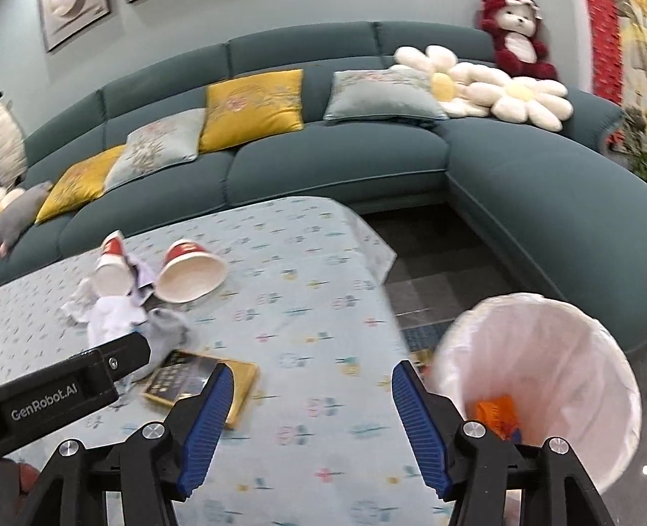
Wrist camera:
Input: the point at (300, 465) further than 9.7 cm from cam
Return a boolean.
Output: True
Input: Not the pixel distance, the real one: how far is the point at (472, 62) from the point at (291, 175)?
Output: Going straight from the point at (472, 62) to the point at (291, 175) covers 124.8 cm.
Input: what is distance of the point at (514, 73) to the camera
Output: Along the camera's viewing axis, the point at (514, 73) is 120.8 cm out.
Input: What's the range from the camera to the point at (364, 367)?
Output: Relative to the camera, the point at (364, 367) sits at a depth of 23.1 cm.
